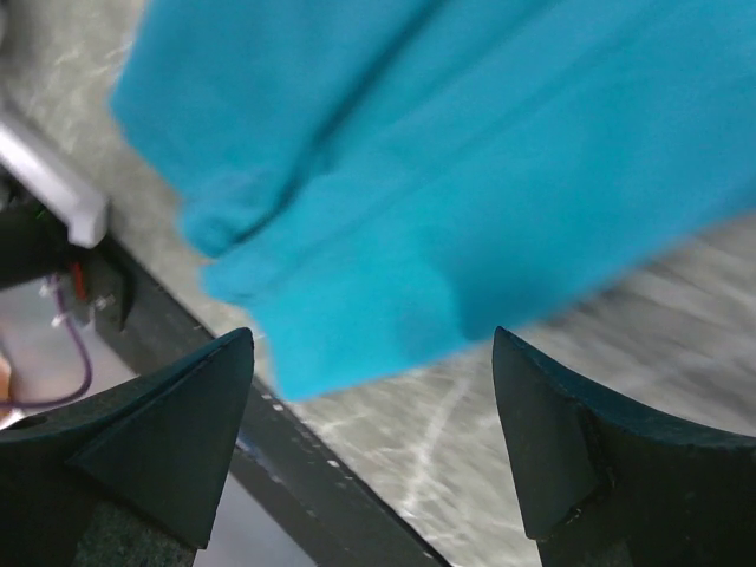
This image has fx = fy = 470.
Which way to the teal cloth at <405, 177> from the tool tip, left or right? Right
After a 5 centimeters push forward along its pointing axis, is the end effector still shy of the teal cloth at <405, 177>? Yes
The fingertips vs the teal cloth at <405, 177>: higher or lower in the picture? Lower
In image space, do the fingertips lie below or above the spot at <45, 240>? Below
